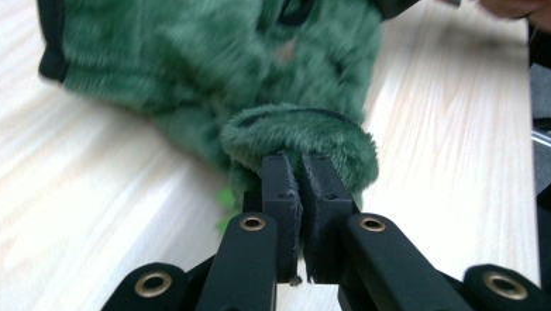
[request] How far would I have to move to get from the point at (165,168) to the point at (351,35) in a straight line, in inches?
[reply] 5.5 inches
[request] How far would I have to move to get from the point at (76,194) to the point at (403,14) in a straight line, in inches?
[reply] 12.6 inches
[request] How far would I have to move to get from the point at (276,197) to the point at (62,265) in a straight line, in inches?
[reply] 5.0 inches
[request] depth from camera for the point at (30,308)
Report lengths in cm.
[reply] 13.1 centimeters
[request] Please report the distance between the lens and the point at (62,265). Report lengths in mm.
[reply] 142 millimeters
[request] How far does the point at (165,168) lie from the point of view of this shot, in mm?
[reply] 178 millimeters
